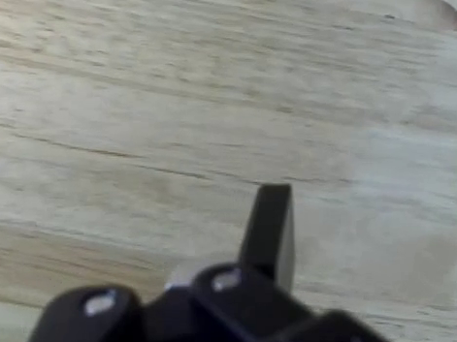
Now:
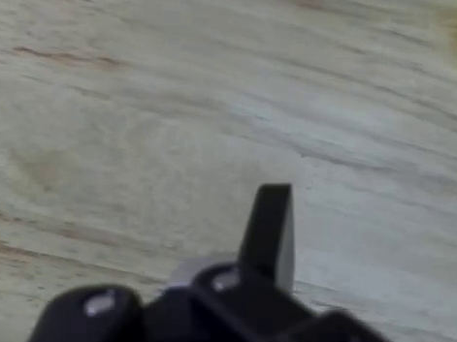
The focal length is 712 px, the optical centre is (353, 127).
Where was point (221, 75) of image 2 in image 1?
[417, 183]
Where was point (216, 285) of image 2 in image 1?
on the gripper
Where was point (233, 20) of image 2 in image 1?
[425, 150]
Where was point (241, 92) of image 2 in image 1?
[430, 193]
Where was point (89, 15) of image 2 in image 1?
[331, 154]
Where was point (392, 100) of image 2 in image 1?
out of view
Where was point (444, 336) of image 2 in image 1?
out of view
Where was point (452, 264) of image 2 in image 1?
out of view
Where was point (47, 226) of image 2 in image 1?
[300, 286]
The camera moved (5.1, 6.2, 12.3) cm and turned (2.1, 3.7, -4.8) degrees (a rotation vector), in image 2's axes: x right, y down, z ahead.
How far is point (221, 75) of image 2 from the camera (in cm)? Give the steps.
In image 1: (417, 183)
Lens distortion: small
With the camera's turn undone = (417, 183) rotated by (-2.1, -3.7, 4.8) degrees = (365, 212)
Parallax in x = 365 − 221 = 144 px
Pixels from centre = 365 − 353 = 12 px
Depth = (focal length × move right − pixels from centre × move ahead) ÷ parallax = (712 × 5.1 − 12 × 12.3) ÷ 144 = (3631.2 − 147.6) ÷ 144 = 3483.6 ÷ 144 = 24.2 cm
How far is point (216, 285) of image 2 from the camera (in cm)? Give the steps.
In image 1: it moves with the camera, so can't triangulate
Depth ≈ 11.3 cm
